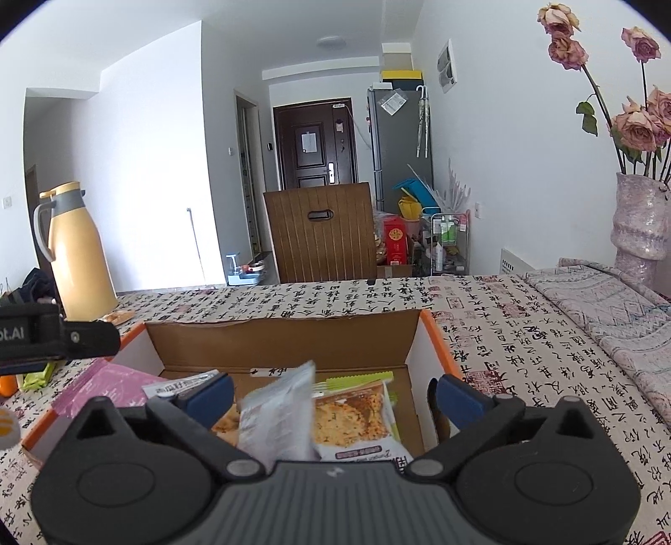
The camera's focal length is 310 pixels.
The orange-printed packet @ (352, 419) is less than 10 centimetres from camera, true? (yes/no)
no
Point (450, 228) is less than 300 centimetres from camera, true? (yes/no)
yes
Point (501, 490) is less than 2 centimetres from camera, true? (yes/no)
no
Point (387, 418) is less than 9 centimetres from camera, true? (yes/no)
no
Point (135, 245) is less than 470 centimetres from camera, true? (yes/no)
yes
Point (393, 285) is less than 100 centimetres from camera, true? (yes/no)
yes
